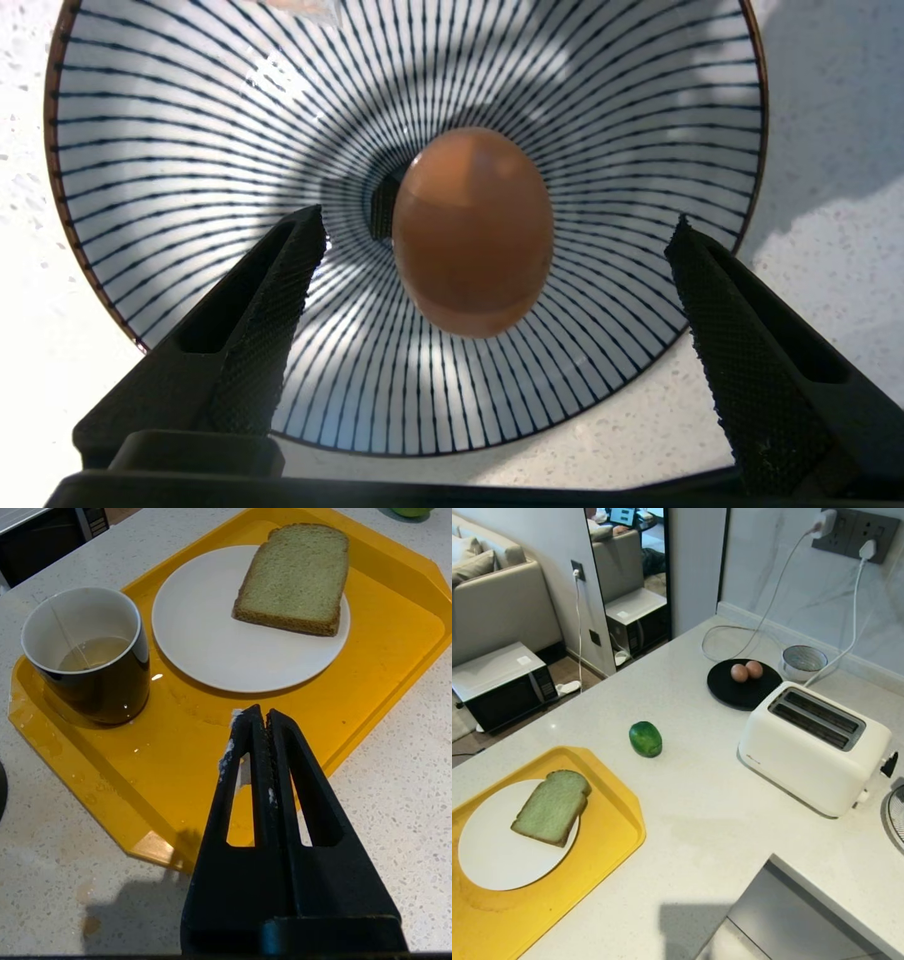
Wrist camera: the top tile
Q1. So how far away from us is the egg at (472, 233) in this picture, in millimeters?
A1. The egg at (472, 233) sits about 109 millimeters away.

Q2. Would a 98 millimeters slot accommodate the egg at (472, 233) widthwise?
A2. yes

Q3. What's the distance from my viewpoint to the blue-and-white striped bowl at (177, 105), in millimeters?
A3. It's roughly 118 millimeters from the lens.

